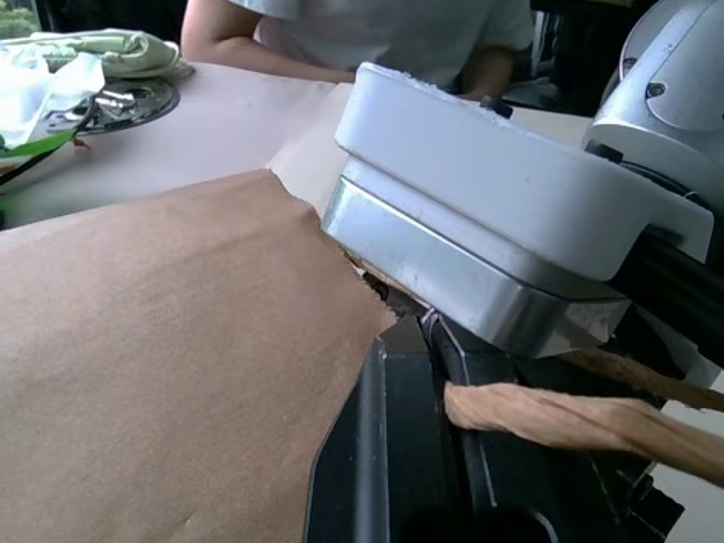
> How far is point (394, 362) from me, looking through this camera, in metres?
Around 0.071 m.
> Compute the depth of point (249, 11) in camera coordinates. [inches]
Around 32.4 in.
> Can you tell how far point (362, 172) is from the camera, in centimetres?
Around 9.2 cm.
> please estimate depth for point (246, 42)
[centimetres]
Around 82.5 cm.
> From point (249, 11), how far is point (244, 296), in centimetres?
Around 75.1 cm.
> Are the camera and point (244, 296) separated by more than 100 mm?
Yes.
